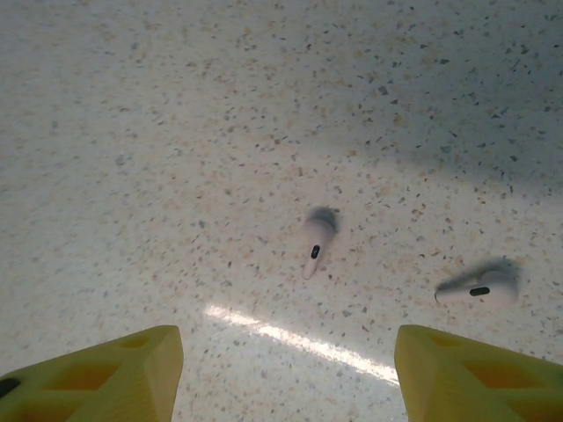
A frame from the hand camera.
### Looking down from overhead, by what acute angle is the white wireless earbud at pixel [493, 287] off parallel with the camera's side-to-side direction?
Around 15 degrees.

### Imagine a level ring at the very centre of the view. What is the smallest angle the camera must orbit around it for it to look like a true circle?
Around 21 degrees.

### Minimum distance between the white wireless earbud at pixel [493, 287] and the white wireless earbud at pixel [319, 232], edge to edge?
Around 5 centimetres.

